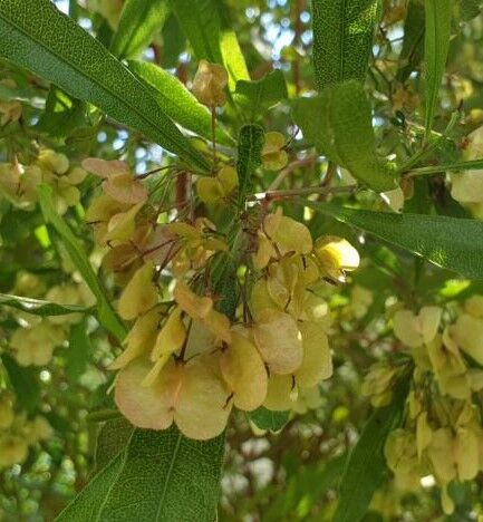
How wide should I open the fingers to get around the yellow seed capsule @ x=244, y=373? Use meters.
0.009 meters, roughly.

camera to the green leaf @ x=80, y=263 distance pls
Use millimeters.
Its depth is about 342 millimeters.

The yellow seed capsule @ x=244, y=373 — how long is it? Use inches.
Roughly 0.7 inches.

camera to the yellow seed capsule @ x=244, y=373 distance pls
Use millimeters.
315 millimeters from the camera.

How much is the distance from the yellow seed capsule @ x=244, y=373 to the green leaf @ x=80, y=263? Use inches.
Around 2.1 inches.

